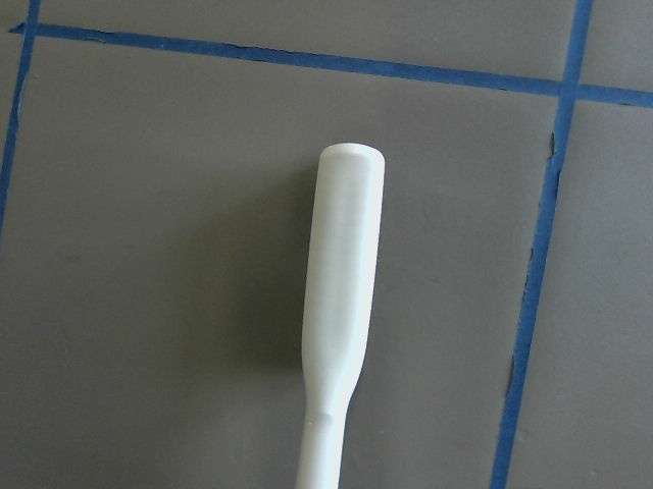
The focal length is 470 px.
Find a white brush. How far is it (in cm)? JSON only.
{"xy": [343, 249], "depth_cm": 26.4}
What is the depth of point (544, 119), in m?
0.297
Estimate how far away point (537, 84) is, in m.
0.298
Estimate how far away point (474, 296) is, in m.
0.304
